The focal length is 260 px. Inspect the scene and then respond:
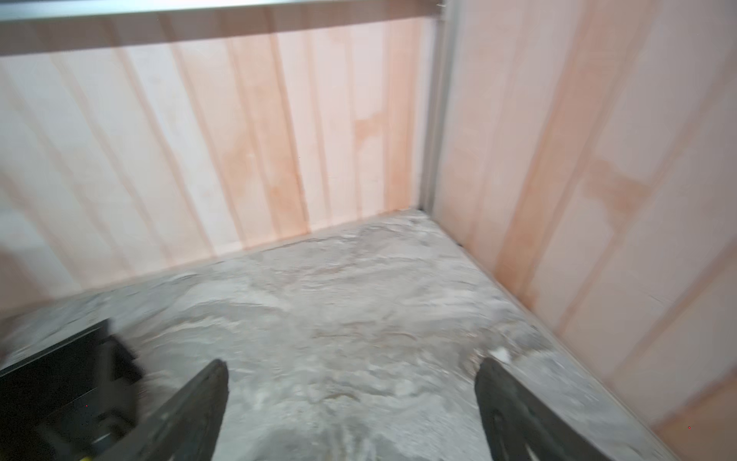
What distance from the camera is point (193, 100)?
398 millimetres

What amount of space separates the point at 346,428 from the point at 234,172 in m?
0.404

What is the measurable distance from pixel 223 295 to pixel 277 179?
0.217m

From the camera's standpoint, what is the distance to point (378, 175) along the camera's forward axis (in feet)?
1.746

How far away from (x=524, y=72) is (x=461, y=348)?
35.6cm

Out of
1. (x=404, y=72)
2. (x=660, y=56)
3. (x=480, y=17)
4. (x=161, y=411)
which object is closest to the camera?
(x=161, y=411)

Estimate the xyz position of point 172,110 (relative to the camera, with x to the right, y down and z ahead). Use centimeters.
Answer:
(-28.4, -16.9, 39.7)

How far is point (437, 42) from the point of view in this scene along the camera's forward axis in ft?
1.444

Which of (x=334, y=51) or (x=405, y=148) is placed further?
(x=405, y=148)

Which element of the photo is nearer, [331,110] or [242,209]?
[331,110]

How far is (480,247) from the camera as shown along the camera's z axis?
0.497 meters

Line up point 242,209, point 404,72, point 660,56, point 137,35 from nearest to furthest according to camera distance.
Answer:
point 660,56 → point 137,35 → point 404,72 → point 242,209

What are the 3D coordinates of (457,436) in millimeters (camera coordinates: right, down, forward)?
(106, 205, 272)

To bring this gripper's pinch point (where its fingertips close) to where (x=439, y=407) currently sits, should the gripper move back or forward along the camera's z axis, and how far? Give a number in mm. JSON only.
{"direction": "forward", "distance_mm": 199}

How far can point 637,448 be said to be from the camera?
255 millimetres

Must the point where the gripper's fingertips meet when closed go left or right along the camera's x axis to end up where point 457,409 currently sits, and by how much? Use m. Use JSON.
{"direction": "right", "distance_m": 0.113}

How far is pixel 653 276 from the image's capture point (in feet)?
0.870

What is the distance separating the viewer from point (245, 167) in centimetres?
46.1

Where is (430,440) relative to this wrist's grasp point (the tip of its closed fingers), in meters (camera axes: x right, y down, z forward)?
(0.077, 0.157, 0.176)

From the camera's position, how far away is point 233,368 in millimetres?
350

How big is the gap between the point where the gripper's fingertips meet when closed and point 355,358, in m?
0.277

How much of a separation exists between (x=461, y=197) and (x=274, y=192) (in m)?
0.369

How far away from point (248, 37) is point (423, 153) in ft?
1.171

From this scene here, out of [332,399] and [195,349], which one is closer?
[332,399]

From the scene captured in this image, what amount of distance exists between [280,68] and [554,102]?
38.5cm

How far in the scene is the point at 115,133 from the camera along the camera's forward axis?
0.395m

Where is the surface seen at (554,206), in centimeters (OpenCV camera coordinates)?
(26.5, -2.7, 34.6)
